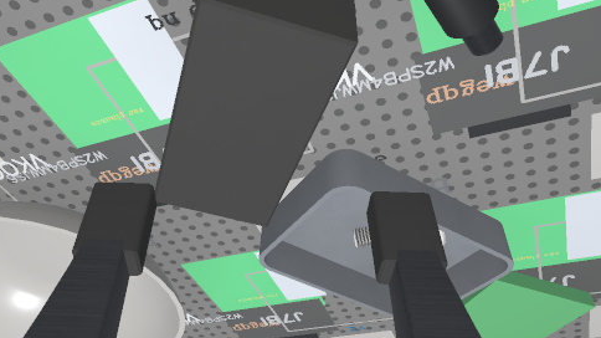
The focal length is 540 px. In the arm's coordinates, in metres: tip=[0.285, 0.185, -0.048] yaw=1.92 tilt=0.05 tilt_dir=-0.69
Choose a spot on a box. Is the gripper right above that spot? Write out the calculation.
Box: at (260, 54)
Spot straight below the gripper: (272, 86)
Offset right in the image ≈ -0.003 m
Offset up in the image ≈ 0.009 m
Image right, in the arm's axes = (cos(yaw), sin(yaw)) = (cos(1.92), sin(1.92)) = (-0.342, 0.940)
Image up, in the arm's axes = (-sin(yaw), cos(yaw)) = (-0.940, -0.342)
Move = offset right · image right + offset up · image up = -0.003 · (-0.342, 0.940) + 0.009 · (-0.940, -0.342) = (-0.007, -0.006) m
Target = tip + move = (0.285, 0.185) + (-0.007, -0.006) = (0.278, 0.179) m
Distance to move = √((-0.007)² + (-0.006)²) = 0.009 m
Lined up (within 0.02 m)? 0.009 < 0.02, so yes
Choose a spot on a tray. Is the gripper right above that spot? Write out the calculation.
Tray: at (335, 221)
Spot straight below the gripper: (272, 86)
Offset right in the image ≈ 0.032 m
Offset up in the image ≈ -0.137 m
Image right, in the arm's axes = (cos(yaw), sin(yaw)) = (cos(1.92), sin(1.92)) = (-0.342, 0.940)
Image up, in the arm's axes = (-sin(yaw), cos(yaw)) = (-0.940, -0.342)
Move = offset right · image right + offset up · image up = 0.032 · (-0.342, 0.940) + (-0.137) · (-0.940, -0.342) = (0.118, 0.077) m
Target = tip + move = (0.285, 0.185) + (0.118, 0.077) = (0.403, 0.262) m
Distance to move = √(0.118² + 0.077²) = 0.141 m
Lined up (within 0.02 m)? 0.141 ≥ 0.02, so no
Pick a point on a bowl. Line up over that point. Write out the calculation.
Bowl: at (16, 277)
Spot straight below the gripper: (272, 86)
Offset right in the image ≈ -0.151 m
Offset up in the image ≈ -0.210 m
Image right, in the arm's axes = (cos(yaw), sin(yaw)) = (cos(1.92), sin(1.92)) = (-0.342, 0.940)
Image up, in the arm's axes = (-sin(yaw), cos(yaw)) = (-0.940, -0.342)
Move = offset right · image right + offset up · image up = -0.151 · (-0.342, 0.940) + (-0.210) · (-0.940, -0.342) = (0.249, -0.070) m
Target = tip + move = (0.285, 0.185) + (0.249, -0.070) = (0.534, 0.115) m
Distance to move = √(0.249² + (-0.070)²) = 0.259 m
Lined up before moving (within 0.02 m)? 0.259 ≥ 0.02, so no
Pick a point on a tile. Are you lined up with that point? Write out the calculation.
Tile: at (524, 310)
Spot straight below the gripper: (272, 86)
Offset right in the image ≈ 0.145 m
Offset up in the image ≈ -0.199 m
Image right, in the arm's axes = (cos(yaw), sin(yaw)) = (cos(1.92), sin(1.92)) = (-0.342, 0.940)
Image up, in the arm's axes = (-sin(yaw), cos(yaw)) = (-0.940, -0.342)
Move = offset right · image right + offset up · image up = 0.145 · (-0.342, 0.940) + (-0.199) · (-0.940, -0.342) = (0.137, 0.204) m
Target = tip + move = (0.285, 0.185) + (0.137, 0.204) = (0.422, 0.389) m
Distance to move = √(0.137² + 0.204²) = 0.246 m
Lined up (within 0.02 m)? 0.246 ≥ 0.02, so no
